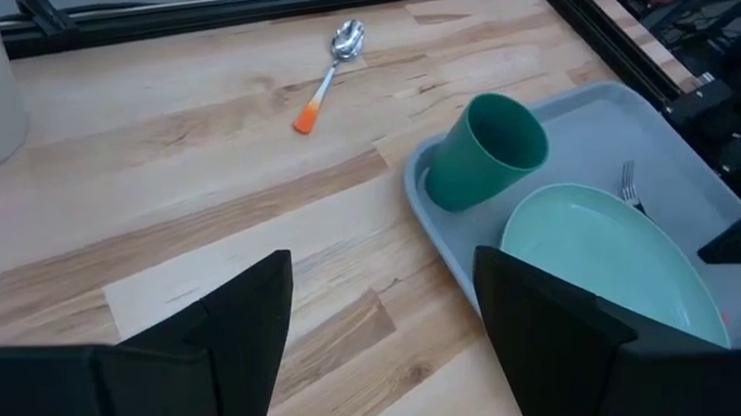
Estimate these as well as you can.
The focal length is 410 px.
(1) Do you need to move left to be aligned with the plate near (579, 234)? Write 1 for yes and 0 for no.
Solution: 0
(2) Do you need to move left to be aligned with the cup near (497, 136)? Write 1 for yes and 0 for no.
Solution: 0
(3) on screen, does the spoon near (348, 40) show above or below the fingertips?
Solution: above
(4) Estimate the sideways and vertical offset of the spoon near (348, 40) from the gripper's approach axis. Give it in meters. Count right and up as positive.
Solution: [-0.008, 0.064]
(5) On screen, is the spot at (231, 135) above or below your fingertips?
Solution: above
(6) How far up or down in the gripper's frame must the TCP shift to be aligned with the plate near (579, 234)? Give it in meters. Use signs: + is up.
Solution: -0.132
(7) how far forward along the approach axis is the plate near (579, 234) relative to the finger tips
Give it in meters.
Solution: 0.298
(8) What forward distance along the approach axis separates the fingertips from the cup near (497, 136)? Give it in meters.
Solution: 0.279
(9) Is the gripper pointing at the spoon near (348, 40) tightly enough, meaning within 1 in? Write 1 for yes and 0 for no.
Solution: 0
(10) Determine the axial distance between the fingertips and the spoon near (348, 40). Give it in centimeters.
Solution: 39.9
